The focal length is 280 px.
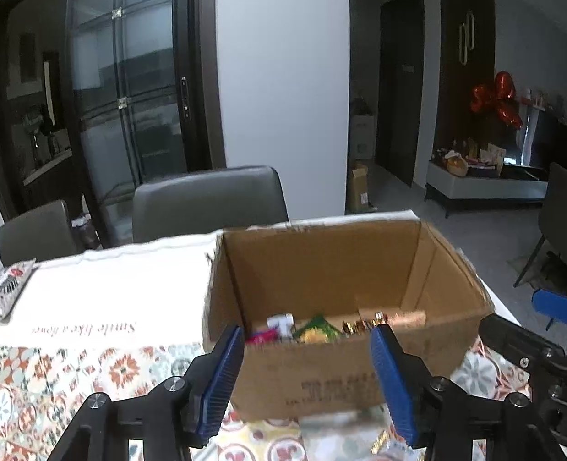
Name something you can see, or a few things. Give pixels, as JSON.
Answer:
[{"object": "cloth", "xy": [36, 405]}]

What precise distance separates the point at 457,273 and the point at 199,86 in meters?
1.29

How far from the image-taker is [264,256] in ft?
1.00

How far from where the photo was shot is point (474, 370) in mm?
264

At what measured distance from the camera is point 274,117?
121.4 cm

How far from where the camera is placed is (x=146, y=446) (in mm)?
48

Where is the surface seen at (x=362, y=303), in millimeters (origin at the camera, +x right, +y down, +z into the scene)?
(106, 97, 356)

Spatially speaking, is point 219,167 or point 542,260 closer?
point 219,167

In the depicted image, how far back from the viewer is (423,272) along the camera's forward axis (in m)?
0.30

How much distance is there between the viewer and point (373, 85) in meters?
3.06

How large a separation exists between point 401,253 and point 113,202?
1.57m

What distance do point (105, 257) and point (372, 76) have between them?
347.3 cm

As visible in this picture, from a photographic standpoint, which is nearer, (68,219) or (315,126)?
(68,219)

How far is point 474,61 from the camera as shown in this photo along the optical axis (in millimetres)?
1700

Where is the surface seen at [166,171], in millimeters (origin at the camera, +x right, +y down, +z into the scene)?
(-612, -316, 1372)

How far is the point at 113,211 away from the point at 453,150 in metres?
2.60

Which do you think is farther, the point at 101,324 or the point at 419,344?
the point at 101,324

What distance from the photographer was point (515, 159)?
2.21 m
